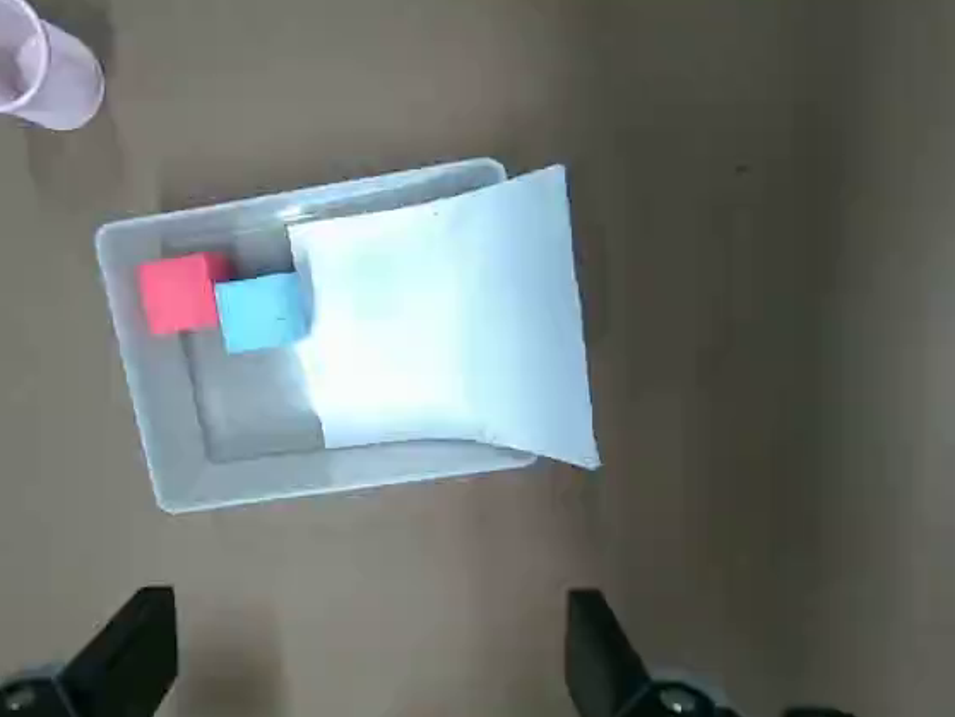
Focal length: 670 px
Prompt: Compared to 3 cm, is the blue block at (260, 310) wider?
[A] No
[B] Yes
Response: B

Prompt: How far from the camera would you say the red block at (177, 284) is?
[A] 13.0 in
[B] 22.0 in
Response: B

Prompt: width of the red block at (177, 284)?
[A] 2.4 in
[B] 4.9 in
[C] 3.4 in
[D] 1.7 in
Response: A

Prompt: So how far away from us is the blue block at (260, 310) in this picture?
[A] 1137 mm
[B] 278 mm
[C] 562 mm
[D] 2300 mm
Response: C

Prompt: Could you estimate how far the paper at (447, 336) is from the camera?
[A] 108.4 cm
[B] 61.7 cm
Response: B

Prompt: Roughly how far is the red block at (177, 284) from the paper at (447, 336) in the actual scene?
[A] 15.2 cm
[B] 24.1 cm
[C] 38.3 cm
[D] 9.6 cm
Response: B

